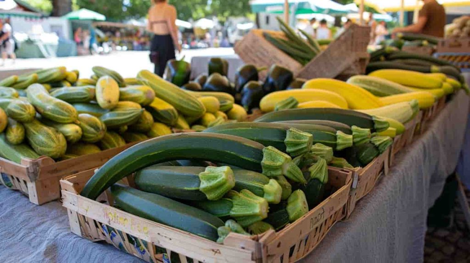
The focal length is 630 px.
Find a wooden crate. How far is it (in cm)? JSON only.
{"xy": [194, 244], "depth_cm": 89.7}
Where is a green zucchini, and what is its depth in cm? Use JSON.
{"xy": [176, 152], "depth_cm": 106.5}
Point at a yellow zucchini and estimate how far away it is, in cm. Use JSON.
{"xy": [300, 98], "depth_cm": 173.0}
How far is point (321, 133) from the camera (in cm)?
118.0
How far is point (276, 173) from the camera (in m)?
0.99
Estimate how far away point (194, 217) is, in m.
0.96
